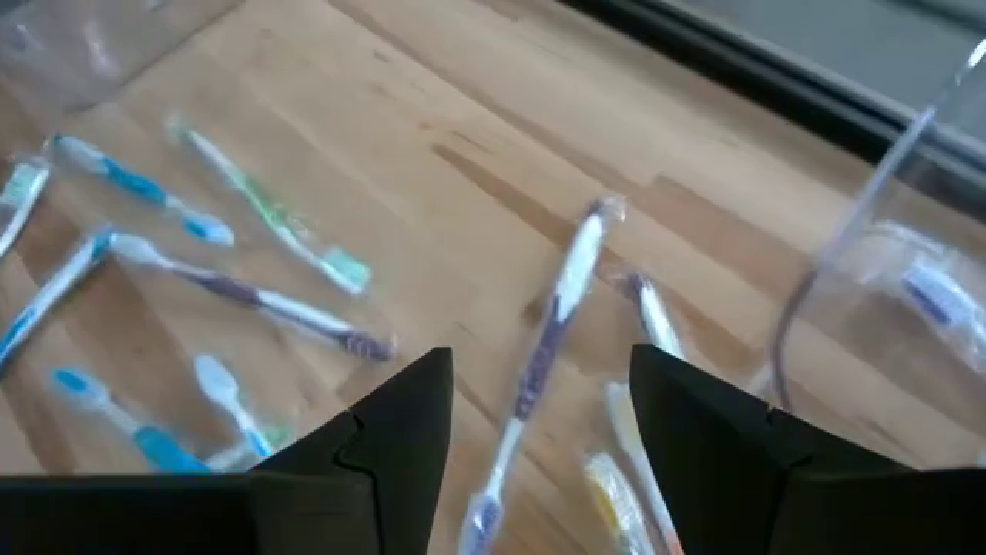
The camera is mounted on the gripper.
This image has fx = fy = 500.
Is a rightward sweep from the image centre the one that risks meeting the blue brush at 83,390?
no

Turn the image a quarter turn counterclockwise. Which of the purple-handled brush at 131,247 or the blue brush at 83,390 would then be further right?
the blue brush

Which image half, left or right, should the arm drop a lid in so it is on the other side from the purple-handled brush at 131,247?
right

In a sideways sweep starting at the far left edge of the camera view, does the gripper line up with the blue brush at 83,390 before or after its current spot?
before

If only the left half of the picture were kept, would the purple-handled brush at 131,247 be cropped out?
no

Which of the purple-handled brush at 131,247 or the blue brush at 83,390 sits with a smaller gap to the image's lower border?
the blue brush

